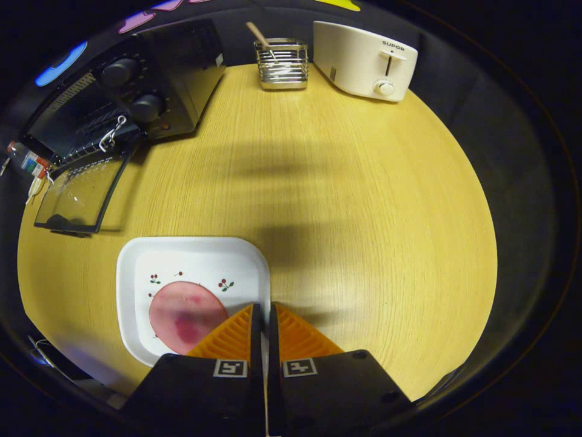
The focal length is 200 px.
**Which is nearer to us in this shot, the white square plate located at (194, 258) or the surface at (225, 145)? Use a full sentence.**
Of the surface at (225, 145) and the white square plate located at (194, 258), the one nearer the lens is the white square plate located at (194, 258).

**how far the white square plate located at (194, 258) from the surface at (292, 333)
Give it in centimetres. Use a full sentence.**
Measured in 3D, the distance from the white square plate located at (194, 258) to the surface at (292, 333) is 11.5 cm.

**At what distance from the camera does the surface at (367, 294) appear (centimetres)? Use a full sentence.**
Relative to the camera, the surface at (367, 294) sits at a depth of 16.1 cm.

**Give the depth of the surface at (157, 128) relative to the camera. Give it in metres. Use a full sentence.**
In this image, the depth of the surface at (157, 128) is roughly 0.172 m.

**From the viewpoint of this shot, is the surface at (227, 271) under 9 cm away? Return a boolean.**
false

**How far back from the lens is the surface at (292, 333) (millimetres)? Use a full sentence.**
Relative to the camera, the surface at (292, 333) sits at a depth of 101 mm.

